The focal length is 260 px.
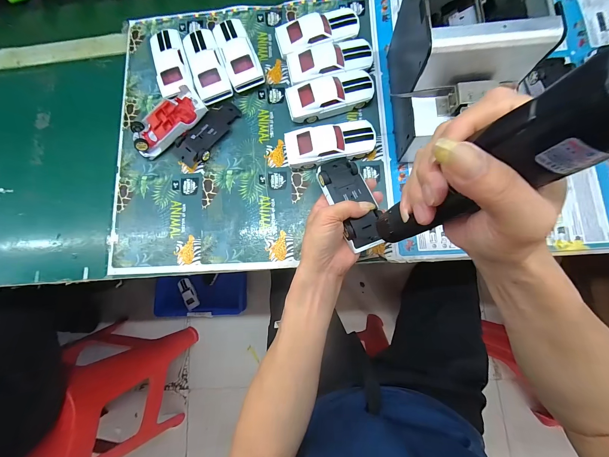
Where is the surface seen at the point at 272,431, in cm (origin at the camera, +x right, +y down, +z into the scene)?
(-3.7, 23.3, 29.4)

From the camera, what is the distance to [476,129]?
140 mm

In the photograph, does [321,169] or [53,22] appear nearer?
[321,169]

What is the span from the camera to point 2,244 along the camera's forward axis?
1.380 ft

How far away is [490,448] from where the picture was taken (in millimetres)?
963

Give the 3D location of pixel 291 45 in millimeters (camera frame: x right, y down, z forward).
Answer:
(-20, -283, 396)

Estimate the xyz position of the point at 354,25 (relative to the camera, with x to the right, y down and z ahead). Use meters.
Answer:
(0.078, -0.320, 0.404)

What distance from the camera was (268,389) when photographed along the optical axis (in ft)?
1.015

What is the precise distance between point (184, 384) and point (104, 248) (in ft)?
3.073

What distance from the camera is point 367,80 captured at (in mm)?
388

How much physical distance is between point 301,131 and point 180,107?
0.647 ft

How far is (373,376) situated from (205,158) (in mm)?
474

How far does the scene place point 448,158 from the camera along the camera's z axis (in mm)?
119

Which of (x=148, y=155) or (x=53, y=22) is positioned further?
(x=53, y=22)

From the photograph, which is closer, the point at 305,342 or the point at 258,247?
the point at 305,342

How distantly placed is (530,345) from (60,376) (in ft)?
2.989

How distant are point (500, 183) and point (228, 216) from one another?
1.126 ft

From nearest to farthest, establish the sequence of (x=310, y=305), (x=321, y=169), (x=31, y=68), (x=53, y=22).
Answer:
1. (x=310, y=305)
2. (x=321, y=169)
3. (x=31, y=68)
4. (x=53, y=22)

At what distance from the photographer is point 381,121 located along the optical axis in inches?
15.63

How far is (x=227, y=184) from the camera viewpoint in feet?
1.316

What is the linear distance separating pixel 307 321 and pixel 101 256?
0.338 meters

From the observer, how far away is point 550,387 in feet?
0.817

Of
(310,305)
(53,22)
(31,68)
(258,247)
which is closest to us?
(310,305)
